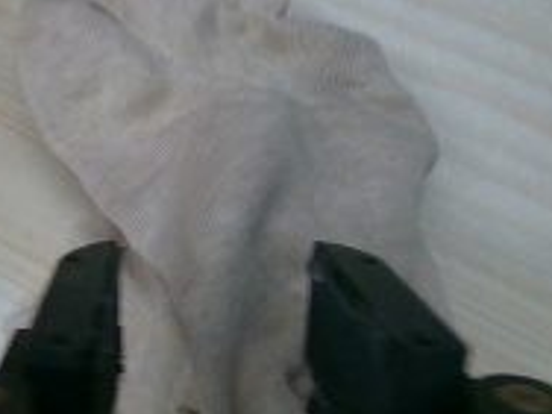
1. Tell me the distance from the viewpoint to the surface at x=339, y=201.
0.148 m
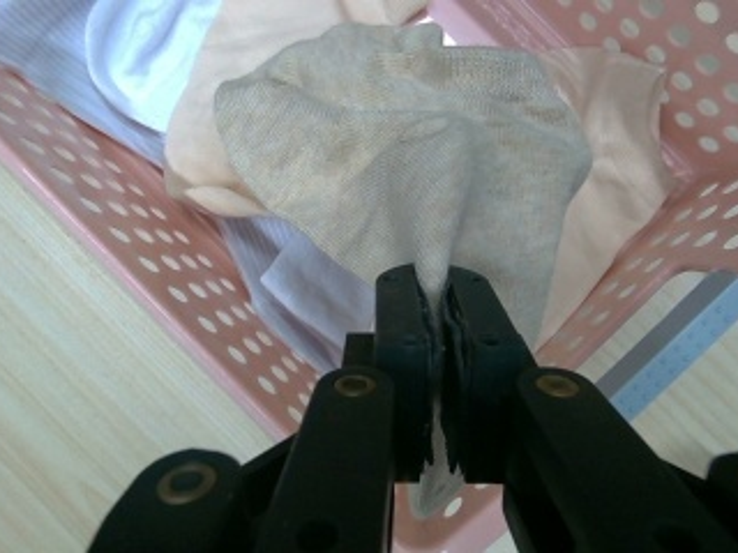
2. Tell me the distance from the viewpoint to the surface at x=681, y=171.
0.232 m
